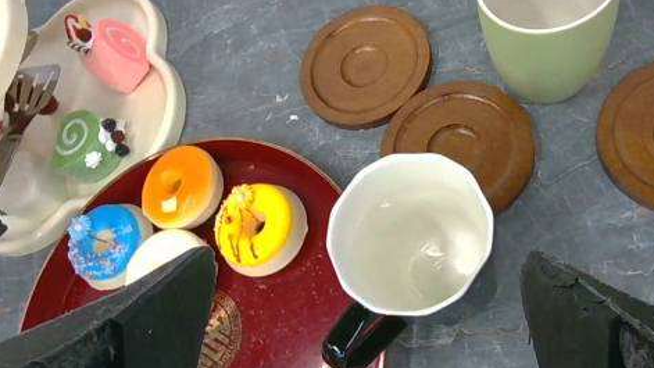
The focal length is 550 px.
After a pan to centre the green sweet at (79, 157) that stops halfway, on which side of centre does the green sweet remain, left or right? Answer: left
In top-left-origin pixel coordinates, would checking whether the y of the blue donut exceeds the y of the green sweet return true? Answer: yes
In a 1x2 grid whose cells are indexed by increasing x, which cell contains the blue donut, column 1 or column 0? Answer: column 0
